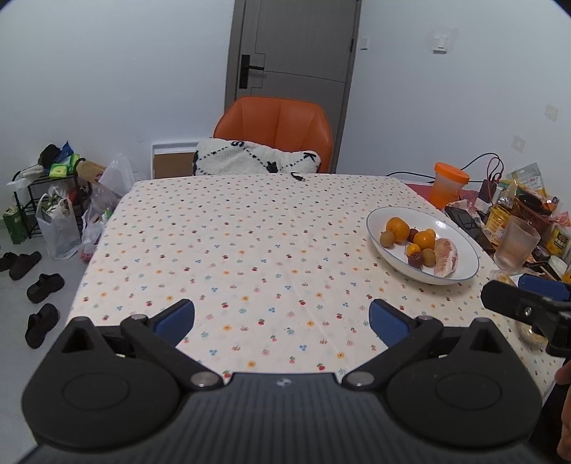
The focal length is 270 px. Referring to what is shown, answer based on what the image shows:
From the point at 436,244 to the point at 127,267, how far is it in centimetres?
47.6

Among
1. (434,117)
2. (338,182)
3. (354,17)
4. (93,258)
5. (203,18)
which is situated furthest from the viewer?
(354,17)

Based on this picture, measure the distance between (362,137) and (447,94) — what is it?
0.76 meters

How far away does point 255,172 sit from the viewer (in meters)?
0.94

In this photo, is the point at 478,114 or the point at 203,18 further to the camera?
the point at 203,18

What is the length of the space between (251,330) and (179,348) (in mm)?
76

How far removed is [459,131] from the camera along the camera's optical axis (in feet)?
3.01

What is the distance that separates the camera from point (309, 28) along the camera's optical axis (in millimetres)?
1368

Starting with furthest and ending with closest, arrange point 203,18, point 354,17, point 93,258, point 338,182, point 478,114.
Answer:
point 354,17
point 203,18
point 478,114
point 338,182
point 93,258

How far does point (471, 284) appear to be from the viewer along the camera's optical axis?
1.165 ft

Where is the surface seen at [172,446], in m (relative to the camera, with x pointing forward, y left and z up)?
(0.035, 0.021, -0.040)

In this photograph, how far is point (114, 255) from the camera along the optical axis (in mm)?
325

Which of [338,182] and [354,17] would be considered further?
[354,17]

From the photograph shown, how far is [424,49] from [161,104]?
5.191 feet

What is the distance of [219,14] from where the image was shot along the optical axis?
118.1 centimetres

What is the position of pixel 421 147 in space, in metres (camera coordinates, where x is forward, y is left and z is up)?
(1.167, -0.700, 0.463)

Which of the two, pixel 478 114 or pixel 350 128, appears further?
pixel 350 128

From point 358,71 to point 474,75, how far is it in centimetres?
97.7

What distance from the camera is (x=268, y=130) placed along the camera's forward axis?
1.03m

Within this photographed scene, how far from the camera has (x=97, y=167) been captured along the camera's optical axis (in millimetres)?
1360

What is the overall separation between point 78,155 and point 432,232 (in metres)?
1.92

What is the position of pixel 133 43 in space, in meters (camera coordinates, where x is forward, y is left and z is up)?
(1.116, 0.938, 1.220)

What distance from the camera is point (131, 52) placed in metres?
1.15
